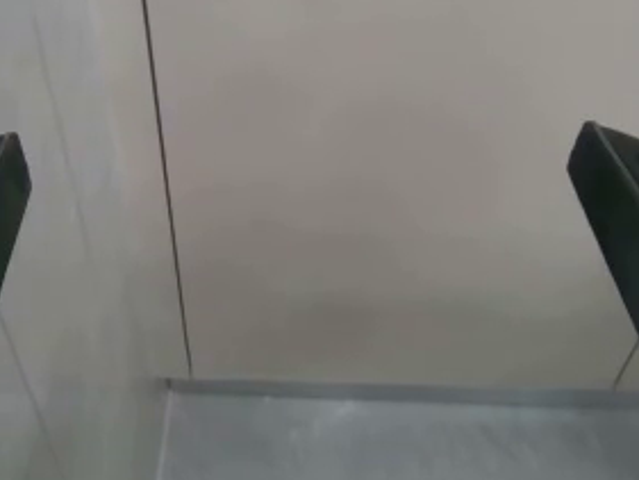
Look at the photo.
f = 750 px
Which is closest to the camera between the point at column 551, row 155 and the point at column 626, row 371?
the point at column 551, row 155
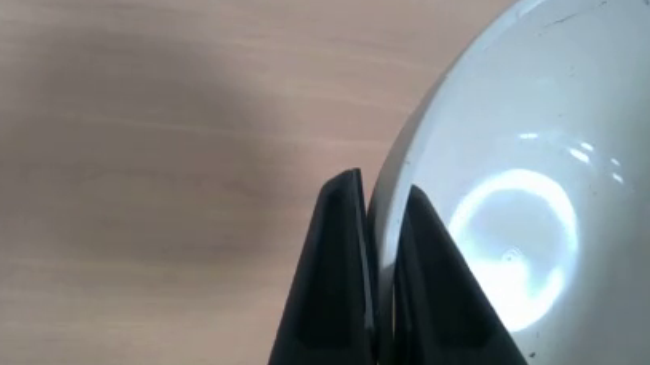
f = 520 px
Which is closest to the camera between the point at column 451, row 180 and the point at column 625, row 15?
the point at column 625, row 15
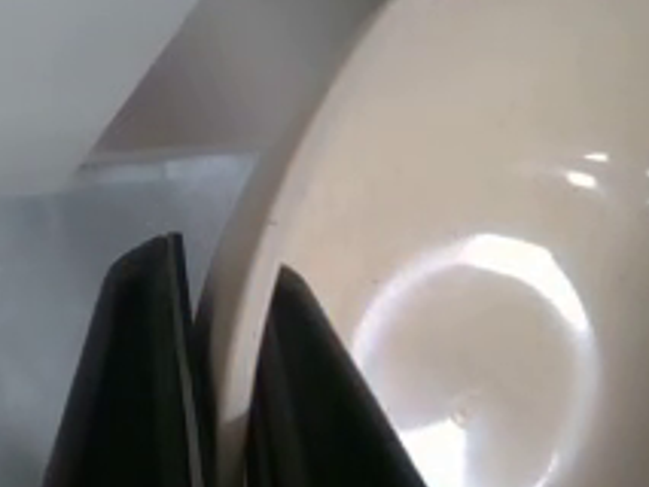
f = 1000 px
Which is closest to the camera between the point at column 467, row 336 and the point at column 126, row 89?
the point at column 467, row 336
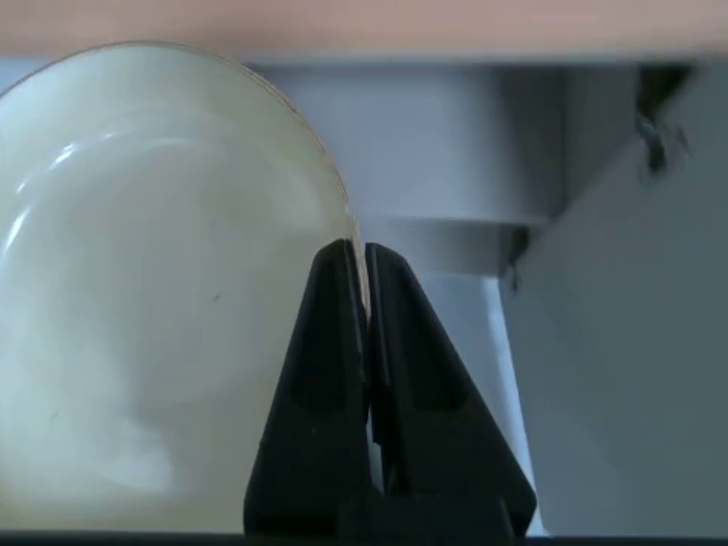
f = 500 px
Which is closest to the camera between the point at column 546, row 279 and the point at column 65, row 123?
the point at column 65, row 123
